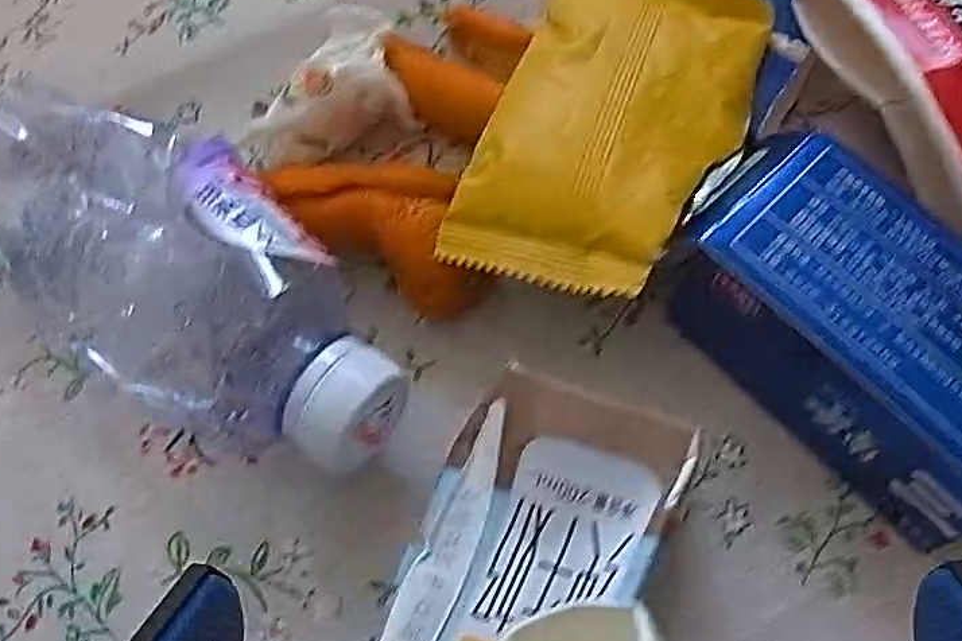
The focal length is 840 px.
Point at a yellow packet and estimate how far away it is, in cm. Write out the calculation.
Position in the image: (632, 88)
Opposite edges: (506, 87), (704, 173)
Span in pixels = √((704 − 506)² + (173 − 87)²) = 216 px
True span ≈ 6.2 cm
Depth = focal length × true span / span in pixels = 840 × 6.2 / 216 = 24.1 cm
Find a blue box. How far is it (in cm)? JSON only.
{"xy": [879, 337], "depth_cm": 19.6}
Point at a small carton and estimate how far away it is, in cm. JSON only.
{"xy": [550, 513], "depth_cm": 18.8}
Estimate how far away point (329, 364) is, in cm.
19.1
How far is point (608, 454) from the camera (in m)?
0.191
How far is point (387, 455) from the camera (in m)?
0.221
